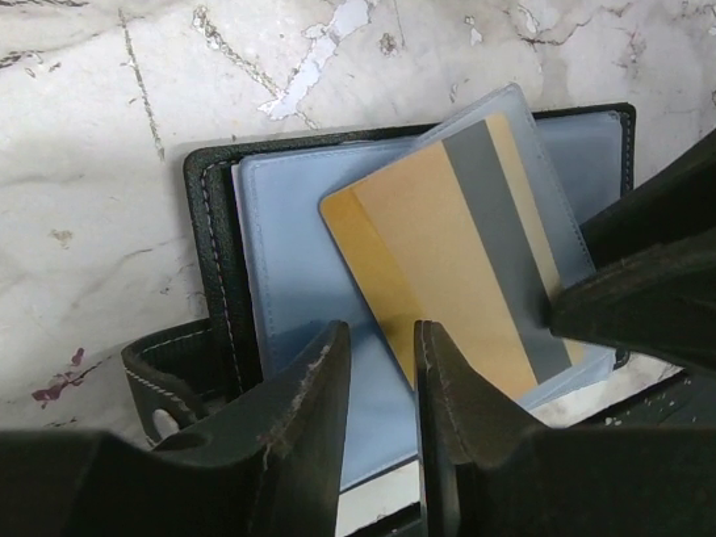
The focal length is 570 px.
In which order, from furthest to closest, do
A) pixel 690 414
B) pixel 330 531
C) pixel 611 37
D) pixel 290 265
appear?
1. pixel 690 414
2. pixel 611 37
3. pixel 290 265
4. pixel 330 531

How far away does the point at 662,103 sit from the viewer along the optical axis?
212mm

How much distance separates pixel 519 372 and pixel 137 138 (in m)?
0.12

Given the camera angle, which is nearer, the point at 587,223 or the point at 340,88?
the point at 340,88

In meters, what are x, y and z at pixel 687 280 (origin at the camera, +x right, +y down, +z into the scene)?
(0.083, 0.003, 0.135)

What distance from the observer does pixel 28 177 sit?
4.89 inches

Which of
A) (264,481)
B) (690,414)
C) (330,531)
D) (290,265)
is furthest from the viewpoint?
(690,414)

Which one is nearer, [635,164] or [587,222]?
[587,222]

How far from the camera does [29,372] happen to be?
0.431 ft

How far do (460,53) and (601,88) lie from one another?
0.06 meters

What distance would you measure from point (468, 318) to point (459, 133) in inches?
2.00

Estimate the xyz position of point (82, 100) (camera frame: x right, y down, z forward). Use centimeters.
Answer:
(-5.8, -3.6, 12.6)

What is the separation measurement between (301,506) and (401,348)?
2.91 inches

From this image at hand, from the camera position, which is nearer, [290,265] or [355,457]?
[290,265]

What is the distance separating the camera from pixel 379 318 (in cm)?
15.5

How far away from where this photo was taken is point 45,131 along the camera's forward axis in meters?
0.12

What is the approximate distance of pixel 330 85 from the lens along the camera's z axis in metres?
0.15

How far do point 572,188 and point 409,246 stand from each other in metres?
0.07

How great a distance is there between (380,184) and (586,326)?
0.07 meters

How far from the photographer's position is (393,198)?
145mm

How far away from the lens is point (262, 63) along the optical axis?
0.14 metres

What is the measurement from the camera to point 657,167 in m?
0.22

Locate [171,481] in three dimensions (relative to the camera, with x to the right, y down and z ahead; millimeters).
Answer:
(-14, 16, 45)
